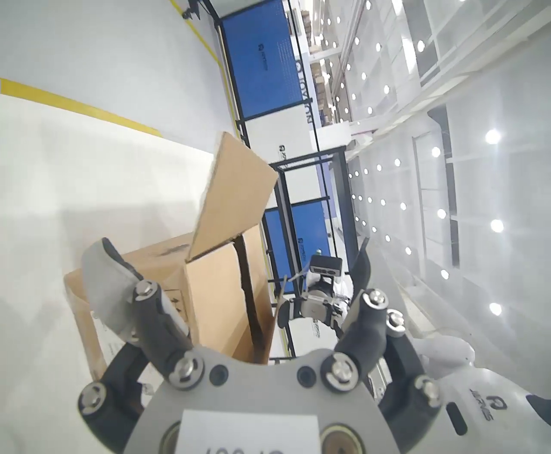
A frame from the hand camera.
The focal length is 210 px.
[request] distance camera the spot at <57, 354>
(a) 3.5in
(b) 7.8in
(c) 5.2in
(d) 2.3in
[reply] b
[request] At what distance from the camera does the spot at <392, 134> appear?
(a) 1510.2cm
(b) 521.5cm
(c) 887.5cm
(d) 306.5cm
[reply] b
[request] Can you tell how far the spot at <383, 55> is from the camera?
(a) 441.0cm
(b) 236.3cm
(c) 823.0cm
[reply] a
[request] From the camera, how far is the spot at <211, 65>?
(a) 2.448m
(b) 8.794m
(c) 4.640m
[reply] a
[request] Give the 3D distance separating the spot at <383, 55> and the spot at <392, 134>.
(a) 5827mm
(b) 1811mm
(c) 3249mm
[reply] b
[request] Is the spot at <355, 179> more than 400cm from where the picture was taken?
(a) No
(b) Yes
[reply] b
